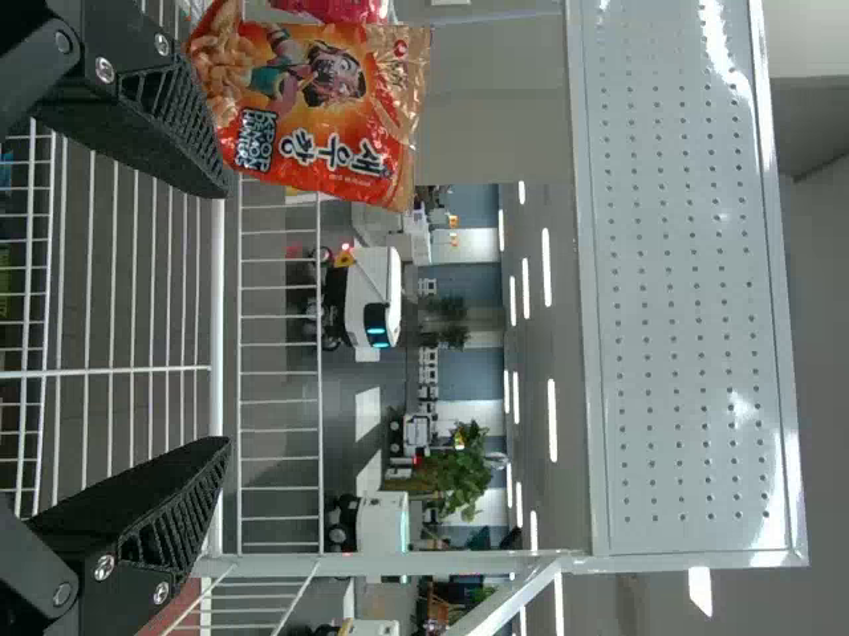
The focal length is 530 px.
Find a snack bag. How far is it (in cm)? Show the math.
Position in the image: (313, 102)
Edge pixels: (290, 184), (314, 26)
Apparent size = √((314 − 290)² + (184 − 26)²) = 160 px
Physical size ≈ 13.6 cm
Depth = focal length × physical size ÷ apparent size = 530 × 13.6 ÷ 160 = 45.0 cm
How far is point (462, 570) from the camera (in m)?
0.458
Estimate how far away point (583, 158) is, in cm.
49.3
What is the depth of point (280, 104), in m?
0.435
